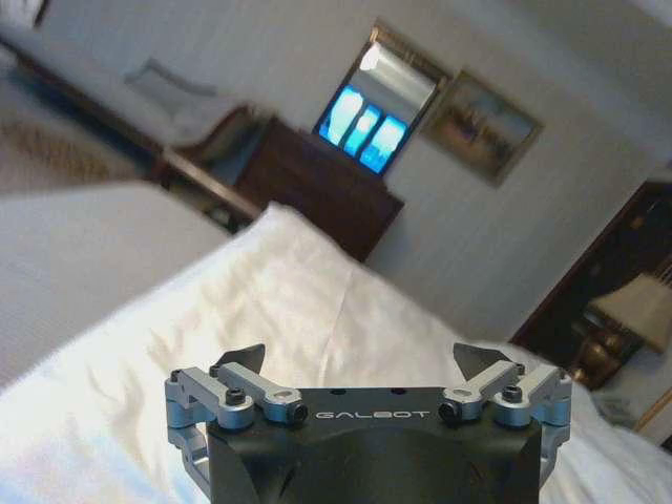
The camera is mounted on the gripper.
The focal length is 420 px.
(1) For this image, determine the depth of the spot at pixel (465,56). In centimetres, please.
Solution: 322.7cm
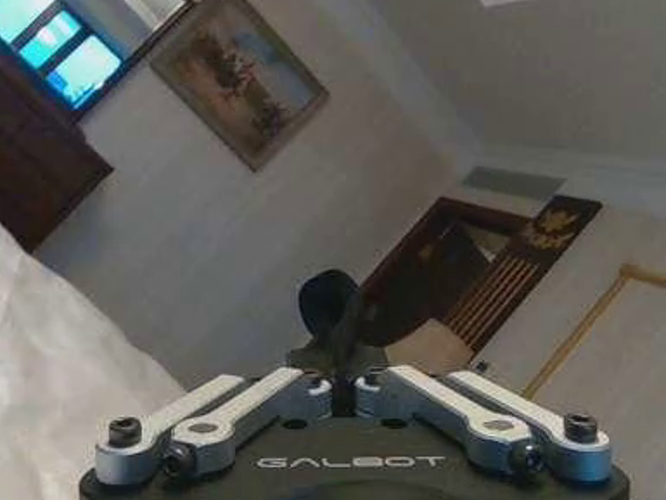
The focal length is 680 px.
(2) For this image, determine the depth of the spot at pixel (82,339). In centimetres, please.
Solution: 115.6cm
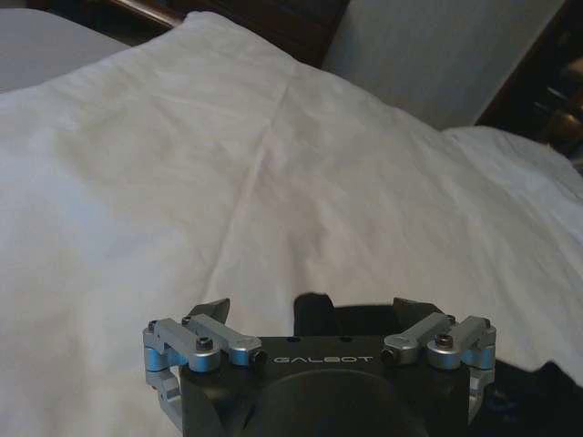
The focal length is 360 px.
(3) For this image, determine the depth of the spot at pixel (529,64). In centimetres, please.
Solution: 289.2cm
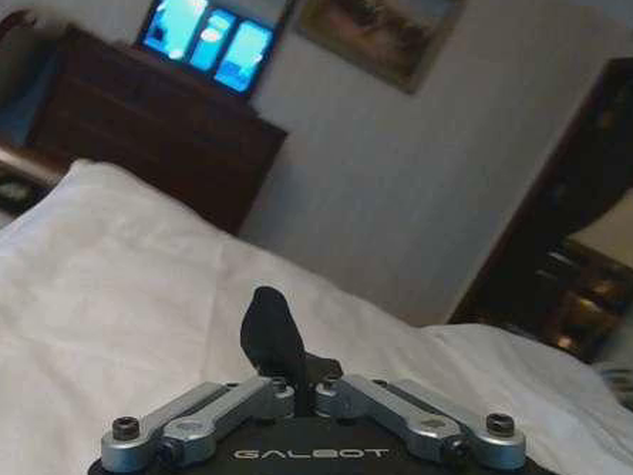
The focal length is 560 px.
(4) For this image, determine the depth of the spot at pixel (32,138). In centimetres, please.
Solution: 258.8cm
